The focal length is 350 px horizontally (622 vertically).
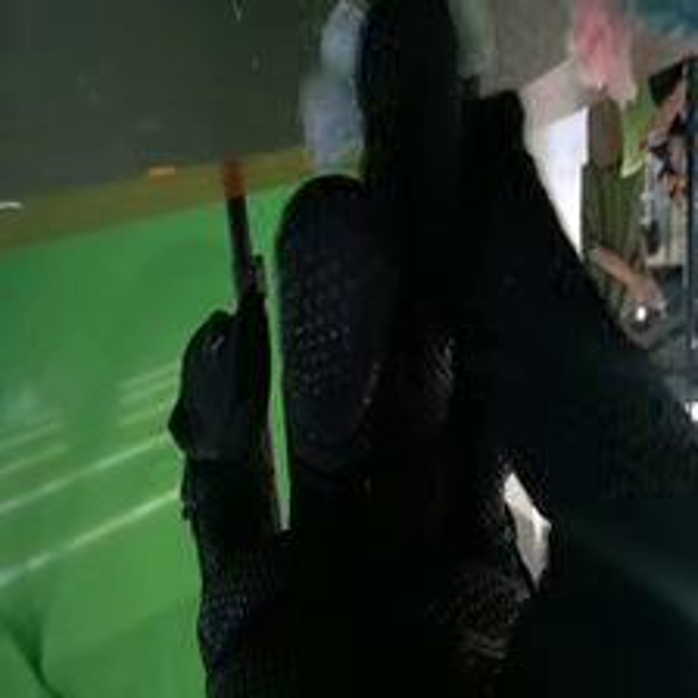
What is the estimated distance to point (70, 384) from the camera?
103.1 cm

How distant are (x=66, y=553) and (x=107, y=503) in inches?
4.86

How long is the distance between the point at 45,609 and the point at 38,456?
0.824ft

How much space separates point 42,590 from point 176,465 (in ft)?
1.278

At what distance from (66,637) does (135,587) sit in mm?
182

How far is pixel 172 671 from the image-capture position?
3.856 ft

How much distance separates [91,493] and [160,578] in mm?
253

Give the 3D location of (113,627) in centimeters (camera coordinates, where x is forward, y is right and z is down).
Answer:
(109.0, -74.6, 49.5)

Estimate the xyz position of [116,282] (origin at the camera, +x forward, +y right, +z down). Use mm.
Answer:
(1076, -725, -111)

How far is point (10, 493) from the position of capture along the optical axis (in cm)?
97.5

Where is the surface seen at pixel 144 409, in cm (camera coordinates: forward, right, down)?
(111.1, -65.8, 11.3)

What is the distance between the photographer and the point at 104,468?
1068 millimetres

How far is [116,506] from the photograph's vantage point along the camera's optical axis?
1.084 m

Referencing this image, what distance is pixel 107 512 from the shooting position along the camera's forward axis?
1075 mm

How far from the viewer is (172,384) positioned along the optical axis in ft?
3.733

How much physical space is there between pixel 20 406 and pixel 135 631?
1.643 ft

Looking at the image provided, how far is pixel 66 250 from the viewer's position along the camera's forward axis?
1.025 m

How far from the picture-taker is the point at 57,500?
1.020 meters
